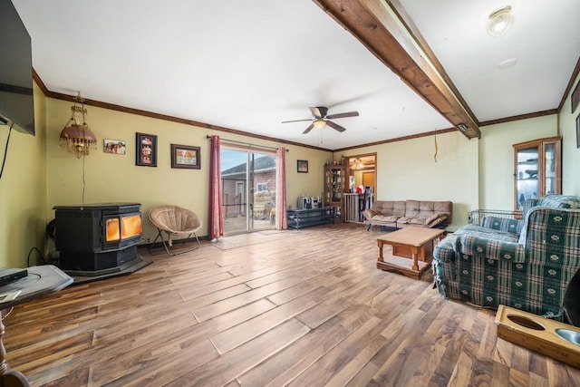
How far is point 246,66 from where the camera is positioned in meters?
2.49

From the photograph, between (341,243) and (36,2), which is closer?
(36,2)

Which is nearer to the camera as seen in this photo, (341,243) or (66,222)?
(66,222)

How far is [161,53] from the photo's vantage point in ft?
7.45

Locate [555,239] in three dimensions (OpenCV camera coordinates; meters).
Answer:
(2.04, 0.35, 1.62)

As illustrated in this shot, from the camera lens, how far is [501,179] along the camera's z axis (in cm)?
452

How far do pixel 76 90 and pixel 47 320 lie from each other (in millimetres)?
3096

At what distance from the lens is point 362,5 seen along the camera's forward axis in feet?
4.06

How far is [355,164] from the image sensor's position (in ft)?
25.1

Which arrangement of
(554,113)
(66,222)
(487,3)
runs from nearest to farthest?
(487,3) → (66,222) → (554,113)

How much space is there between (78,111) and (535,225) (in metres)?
5.77

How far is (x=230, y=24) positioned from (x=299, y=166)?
491cm

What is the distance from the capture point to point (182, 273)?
2764 mm

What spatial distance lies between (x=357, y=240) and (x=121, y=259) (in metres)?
4.09

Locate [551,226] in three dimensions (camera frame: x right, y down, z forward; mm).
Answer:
(2011, 251, 1622)

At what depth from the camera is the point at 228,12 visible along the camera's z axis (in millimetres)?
1747

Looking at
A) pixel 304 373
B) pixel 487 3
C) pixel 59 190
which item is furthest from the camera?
pixel 59 190

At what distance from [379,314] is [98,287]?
2969 mm

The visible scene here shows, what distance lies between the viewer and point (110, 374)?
49.0 inches

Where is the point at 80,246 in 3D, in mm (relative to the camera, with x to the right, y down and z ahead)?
(-2581, 647, 2594)

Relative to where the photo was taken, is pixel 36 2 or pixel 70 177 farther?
pixel 70 177

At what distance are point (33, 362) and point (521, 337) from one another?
321 cm

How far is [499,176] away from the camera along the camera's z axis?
14.9 ft
